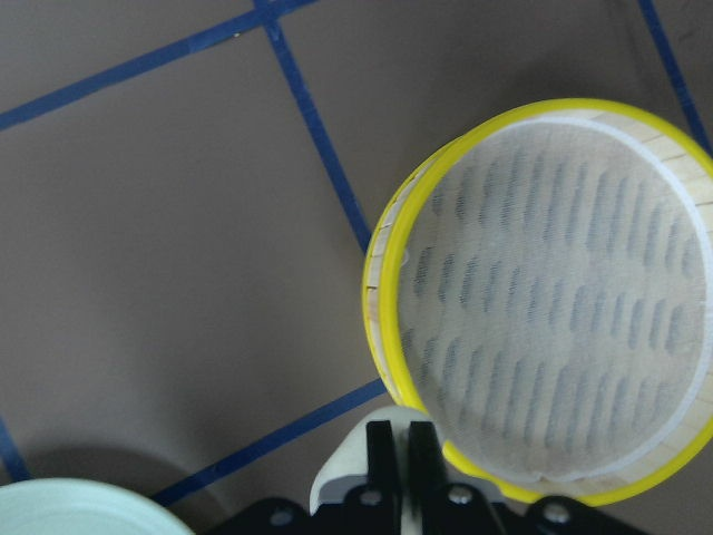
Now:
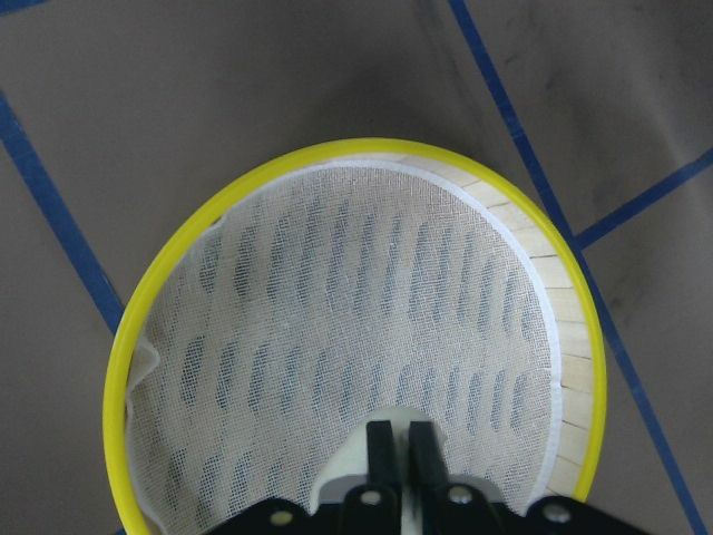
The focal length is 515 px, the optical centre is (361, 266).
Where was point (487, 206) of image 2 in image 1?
[662, 160]
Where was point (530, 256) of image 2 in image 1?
[696, 204]
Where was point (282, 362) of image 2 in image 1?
[487, 272]
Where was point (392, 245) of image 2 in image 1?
[577, 189]
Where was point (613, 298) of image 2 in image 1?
out of view
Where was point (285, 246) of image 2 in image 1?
[495, 184]
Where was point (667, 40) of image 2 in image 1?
out of view
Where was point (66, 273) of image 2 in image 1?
[331, 198]
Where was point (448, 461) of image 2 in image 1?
[608, 370]
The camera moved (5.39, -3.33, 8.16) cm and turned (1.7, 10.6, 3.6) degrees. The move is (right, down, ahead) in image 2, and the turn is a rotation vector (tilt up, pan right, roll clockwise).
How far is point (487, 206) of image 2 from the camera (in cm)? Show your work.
Match in image 1: (662, 160)
Lens distortion: small
With the camera's turn undone = (662, 160) rotated by (-1.7, -10.6, -3.6) degrees = (538, 170)
Disparity in x = 538 − 487 = 51 px
Pixels from centre = 538 − 361 = 177 px
Depth = (focal length × move right − pixels from centre × move ahead) ÷ disparity = (515 × 5.39 − 177 × 8.16) ÷ 51 = (2775.85 − 1444.32) ÷ 51 = 1331.53 ÷ 51 = 26.1 cm
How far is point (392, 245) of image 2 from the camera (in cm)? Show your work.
Match in image 1: (577, 189)
Lens distortion: small
With the camera's turn undone = (577, 189) rotated by (-1.7, -10.6, -3.6) degrees = (467, 199)
Disparity in x = 467 − 392 = 75 px
Pixels from centre = 467 − 361 = 106 px
Depth = (focal length × move right − pixels from centre × move ahead) ÷ disparity = (515 × 5.39 − 106 × 8.16) ÷ 75 = (2775.85 − 864.96) ÷ 75 = 1910.89 ÷ 75 = 25.5 cm
